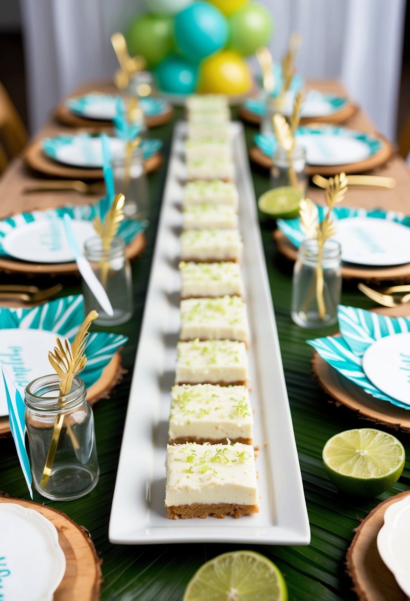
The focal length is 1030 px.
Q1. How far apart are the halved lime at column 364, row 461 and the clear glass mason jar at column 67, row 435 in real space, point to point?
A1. Approximately 23 centimetres

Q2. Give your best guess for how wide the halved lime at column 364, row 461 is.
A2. Approximately 5 centimetres

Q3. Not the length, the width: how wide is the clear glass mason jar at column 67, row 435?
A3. Approximately 5 centimetres

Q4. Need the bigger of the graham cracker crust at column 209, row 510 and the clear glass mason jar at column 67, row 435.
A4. The clear glass mason jar

